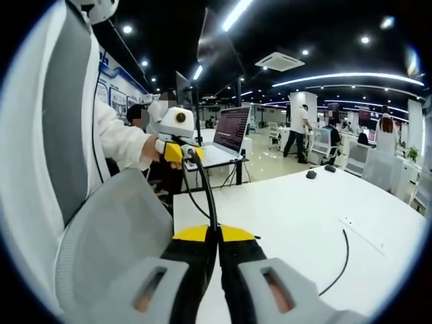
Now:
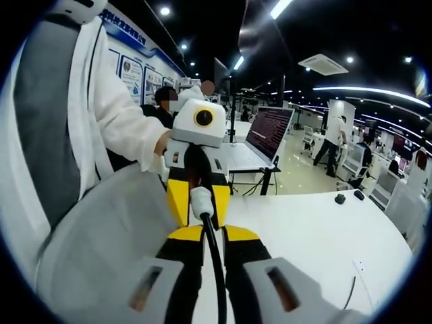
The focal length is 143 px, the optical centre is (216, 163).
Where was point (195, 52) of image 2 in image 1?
[155, 68]
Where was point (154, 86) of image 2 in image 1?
[120, 106]
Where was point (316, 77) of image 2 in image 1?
[274, 75]
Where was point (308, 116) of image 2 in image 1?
[272, 113]
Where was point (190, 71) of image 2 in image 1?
[152, 88]
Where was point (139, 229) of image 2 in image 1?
[138, 225]
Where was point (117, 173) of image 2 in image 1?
[113, 177]
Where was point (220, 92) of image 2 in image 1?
[183, 104]
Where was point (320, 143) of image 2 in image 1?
[287, 135]
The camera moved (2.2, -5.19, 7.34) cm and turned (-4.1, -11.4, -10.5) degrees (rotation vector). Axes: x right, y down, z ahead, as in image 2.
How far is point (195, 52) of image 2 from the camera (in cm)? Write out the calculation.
In image 1: (155, 68)
Lens distortion: too large to triangulate
Estimated depth ~ 306.0 cm
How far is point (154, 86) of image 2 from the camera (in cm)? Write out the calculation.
In image 1: (120, 106)
Lens distortion: too large to triangulate
Estimated depth ~ 249.8 cm
